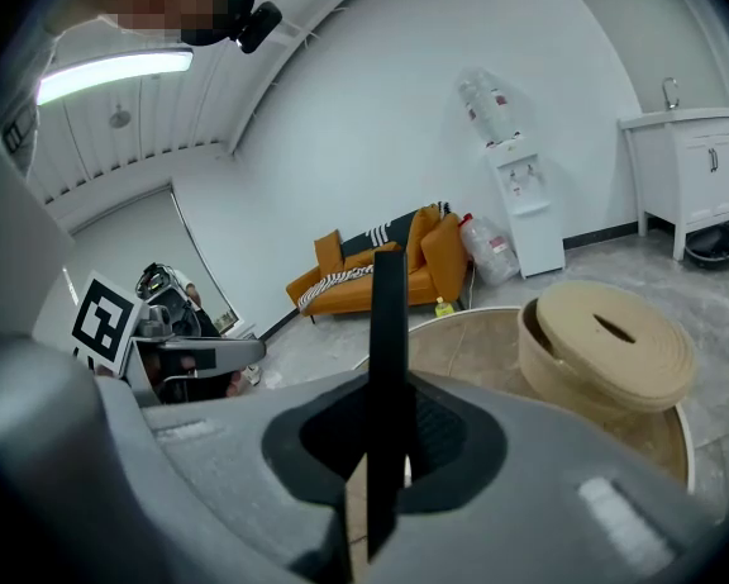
Question: I need the depth offset of pixel [330, 150] relative to pixel [398, 101], please. A rough figure will do.
Answer: 0.5m

Question: How far from the camera would you say pixel [375, 215] is? A rough figure will do.
Answer: 1.7m

Question: Distance from pixel [322, 283] to pixel [330, 150]? A rough figure will do.
Answer: 1.4m

Question: How long would a straight line from pixel [453, 288] to pixel [398, 101] be? A rough figure will do.
Answer: 1.5m

Question: How far does the camera sit from pixel [453, 288]? A rough figure will do.
Answer: 1.0m

